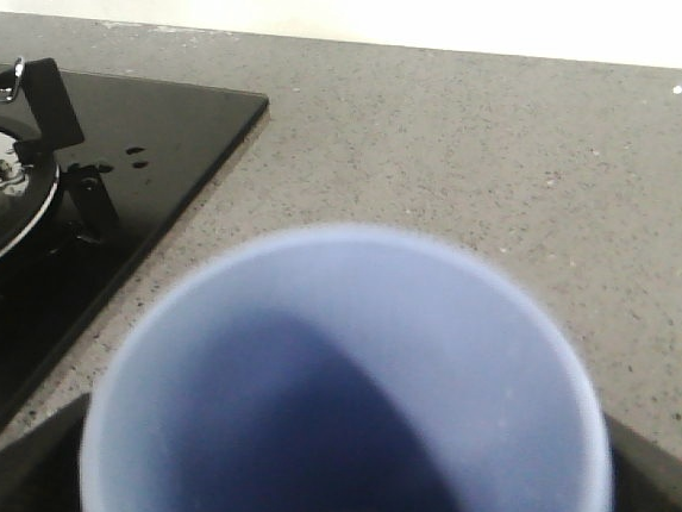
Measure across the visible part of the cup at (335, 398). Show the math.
Actual size ≈ 8.0 cm
Edges: (92, 398), (596, 398)
Apparent size = 596 - 92 = 504 px
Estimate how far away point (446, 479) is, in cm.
13.1
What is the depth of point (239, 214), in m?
0.309
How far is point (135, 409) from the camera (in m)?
0.100
